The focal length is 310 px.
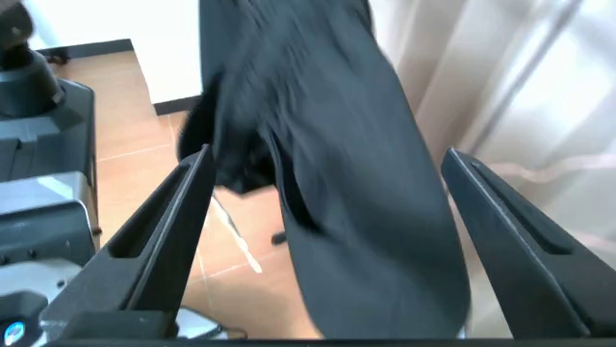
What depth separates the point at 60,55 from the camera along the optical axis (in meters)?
2.089

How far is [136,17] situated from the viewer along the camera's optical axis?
149.1 cm

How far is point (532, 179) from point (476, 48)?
344 mm

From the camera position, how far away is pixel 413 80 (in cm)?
96.5

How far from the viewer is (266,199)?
5.137 ft

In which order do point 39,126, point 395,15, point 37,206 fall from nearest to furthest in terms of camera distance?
point 37,206, point 39,126, point 395,15

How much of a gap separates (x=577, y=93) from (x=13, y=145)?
37.52 inches

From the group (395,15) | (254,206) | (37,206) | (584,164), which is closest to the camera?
(37,206)

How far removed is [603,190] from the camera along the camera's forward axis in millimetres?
583

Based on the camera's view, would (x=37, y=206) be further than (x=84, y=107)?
No

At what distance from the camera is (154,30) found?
1554mm

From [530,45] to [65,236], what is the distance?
2.807 feet

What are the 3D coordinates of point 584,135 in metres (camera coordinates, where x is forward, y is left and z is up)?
(0.590, -0.538, 0.079)

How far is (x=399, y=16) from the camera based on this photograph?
3.068 feet

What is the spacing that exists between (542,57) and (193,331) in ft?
3.590

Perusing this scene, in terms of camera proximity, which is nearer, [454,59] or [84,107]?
[84,107]

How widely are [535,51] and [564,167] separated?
9.71 inches

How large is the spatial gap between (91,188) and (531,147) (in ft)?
2.871

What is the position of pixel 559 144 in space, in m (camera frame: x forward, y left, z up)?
(0.656, -0.544, 0.069)

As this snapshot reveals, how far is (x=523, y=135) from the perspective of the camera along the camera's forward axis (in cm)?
70.2

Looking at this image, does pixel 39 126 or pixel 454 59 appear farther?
pixel 454 59

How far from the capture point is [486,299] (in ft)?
3.219

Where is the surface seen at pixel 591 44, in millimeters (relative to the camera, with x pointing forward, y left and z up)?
(534, -499, 230)
